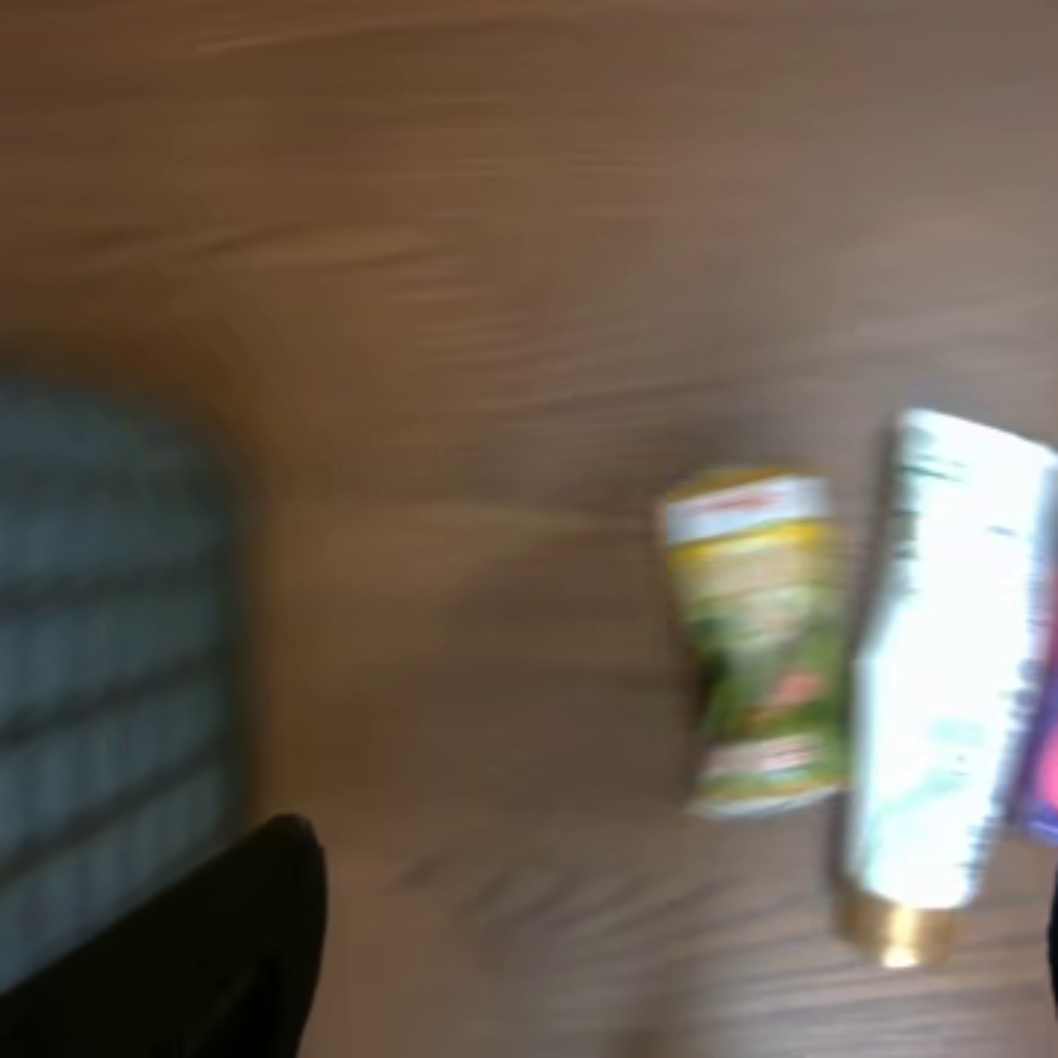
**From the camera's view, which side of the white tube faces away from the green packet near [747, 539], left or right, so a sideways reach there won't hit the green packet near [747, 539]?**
Right

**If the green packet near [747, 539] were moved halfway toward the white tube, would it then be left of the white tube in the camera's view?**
Yes

